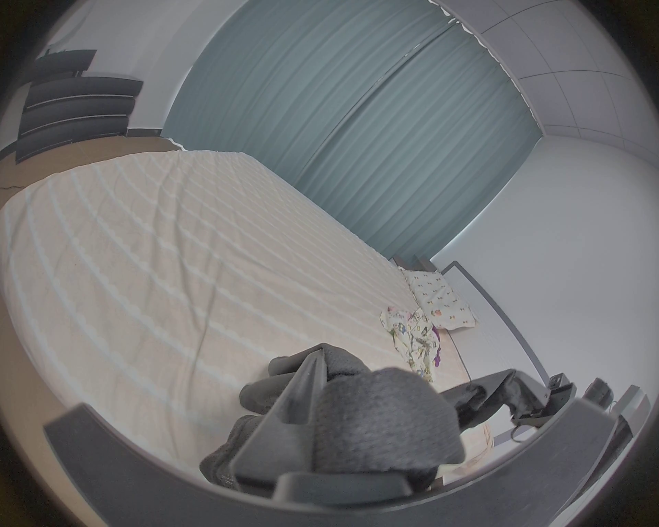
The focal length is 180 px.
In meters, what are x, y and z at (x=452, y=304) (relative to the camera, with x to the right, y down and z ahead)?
(0.931, 0.311, 1.155)

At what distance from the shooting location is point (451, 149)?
1.29 meters

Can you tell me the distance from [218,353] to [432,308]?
4.251 ft

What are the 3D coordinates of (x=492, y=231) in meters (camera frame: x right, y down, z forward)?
(1.561, -0.309, 1.314)

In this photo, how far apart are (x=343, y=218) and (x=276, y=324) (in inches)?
58.82

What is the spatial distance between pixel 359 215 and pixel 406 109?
3.540ft

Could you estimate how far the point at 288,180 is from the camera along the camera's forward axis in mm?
1558

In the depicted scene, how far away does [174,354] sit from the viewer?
19.7 cm

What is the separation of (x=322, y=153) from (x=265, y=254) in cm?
131.8

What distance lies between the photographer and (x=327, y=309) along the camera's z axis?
1.735 ft

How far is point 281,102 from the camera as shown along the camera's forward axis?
119.6cm

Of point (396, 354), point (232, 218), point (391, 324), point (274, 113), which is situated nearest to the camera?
point (232, 218)

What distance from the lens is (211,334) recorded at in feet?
0.86

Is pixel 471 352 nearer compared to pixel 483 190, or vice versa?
pixel 471 352

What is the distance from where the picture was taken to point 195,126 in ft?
4.15

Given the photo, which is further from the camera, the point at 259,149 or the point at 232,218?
the point at 259,149

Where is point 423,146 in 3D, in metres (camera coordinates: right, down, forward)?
(0.854, -1.060, 1.315)

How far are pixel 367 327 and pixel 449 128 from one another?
73.19 inches

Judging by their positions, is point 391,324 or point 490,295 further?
point 490,295

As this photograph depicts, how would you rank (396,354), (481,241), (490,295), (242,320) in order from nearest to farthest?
(242,320)
(396,354)
(490,295)
(481,241)

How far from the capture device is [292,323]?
0.41 metres

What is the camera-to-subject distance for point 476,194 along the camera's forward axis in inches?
58.27

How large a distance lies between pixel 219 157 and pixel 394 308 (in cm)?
120.0
